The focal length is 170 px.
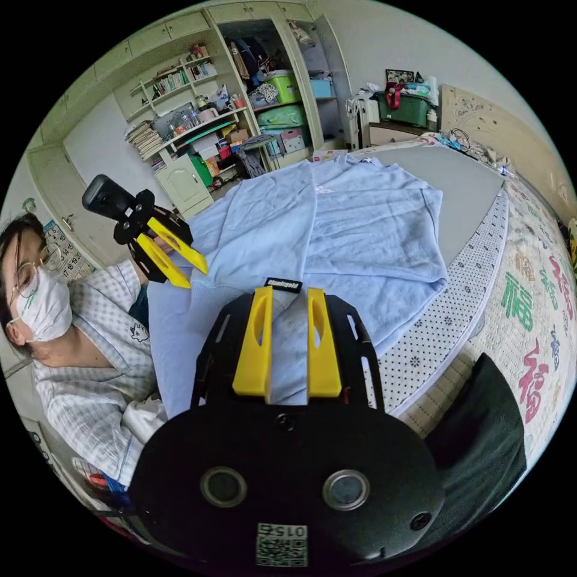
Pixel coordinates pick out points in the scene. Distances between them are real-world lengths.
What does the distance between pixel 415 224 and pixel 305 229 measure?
201mm

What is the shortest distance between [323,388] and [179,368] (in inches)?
9.59

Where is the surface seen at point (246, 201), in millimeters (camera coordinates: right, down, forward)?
(-117, -254, 422)

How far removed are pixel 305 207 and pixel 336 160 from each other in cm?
36.3

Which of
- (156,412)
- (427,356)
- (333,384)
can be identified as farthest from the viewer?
(156,412)

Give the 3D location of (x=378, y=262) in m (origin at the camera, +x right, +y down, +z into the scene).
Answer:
(0.129, -0.043, 0.222)

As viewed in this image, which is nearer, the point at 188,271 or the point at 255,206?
the point at 188,271

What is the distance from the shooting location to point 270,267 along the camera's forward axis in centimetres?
25.1

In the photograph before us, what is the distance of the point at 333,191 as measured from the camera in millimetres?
368

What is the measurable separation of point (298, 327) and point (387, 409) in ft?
0.469

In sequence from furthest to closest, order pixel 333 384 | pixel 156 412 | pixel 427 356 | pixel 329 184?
pixel 329 184, pixel 156 412, pixel 427 356, pixel 333 384

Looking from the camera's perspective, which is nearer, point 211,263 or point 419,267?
point 419,267

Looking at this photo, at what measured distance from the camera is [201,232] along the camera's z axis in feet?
1.272

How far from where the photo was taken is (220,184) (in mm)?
2352

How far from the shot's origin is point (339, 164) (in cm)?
47.1

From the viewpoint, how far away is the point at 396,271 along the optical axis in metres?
0.200

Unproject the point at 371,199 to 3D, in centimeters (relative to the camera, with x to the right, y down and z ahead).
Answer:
(18.0, -20.3, 31.3)

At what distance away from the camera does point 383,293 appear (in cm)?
20.0

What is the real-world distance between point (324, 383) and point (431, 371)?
187 millimetres

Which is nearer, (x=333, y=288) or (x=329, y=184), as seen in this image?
(x=333, y=288)

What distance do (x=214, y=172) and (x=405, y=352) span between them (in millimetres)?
2879

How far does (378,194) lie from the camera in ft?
1.053

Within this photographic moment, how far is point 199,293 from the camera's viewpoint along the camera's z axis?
0.239 m
